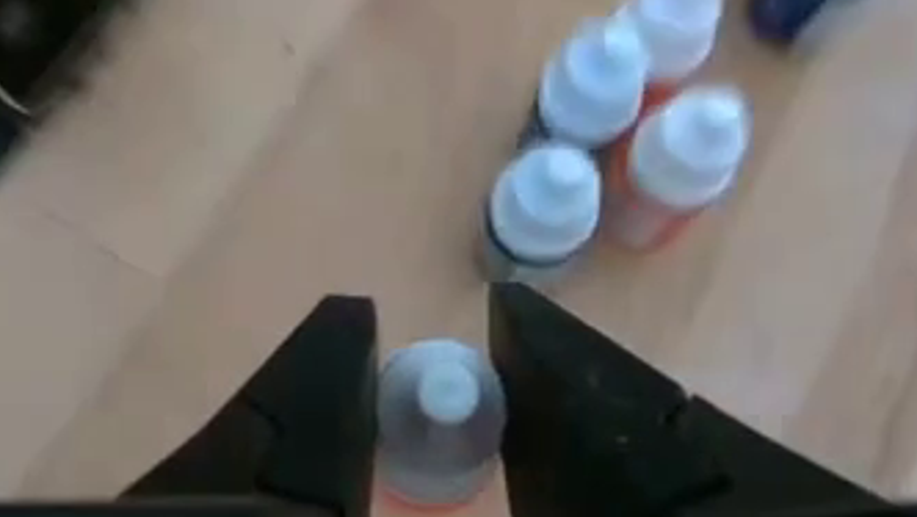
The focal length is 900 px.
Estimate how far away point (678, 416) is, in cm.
6.9
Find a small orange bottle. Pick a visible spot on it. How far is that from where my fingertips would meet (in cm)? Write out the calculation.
Where the fingertips would meet: at (429, 317), depth ≈ 10.9 cm
Small orange bottle: at (429, 424), depth ≈ 9.3 cm
Ahead = object depth - fingertip depth = 9.3 - 10.9 = -1.6 cm
Right of the fingertips ≈ -0.2 cm
Down from the fingertips ≈ 0.8 cm
Total distance = √(ahead² + right² + down²) = √((-1.6)² + (-0.2)² + 0.8²) = 1.8 cm
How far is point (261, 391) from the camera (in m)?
0.07
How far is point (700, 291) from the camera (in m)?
0.17
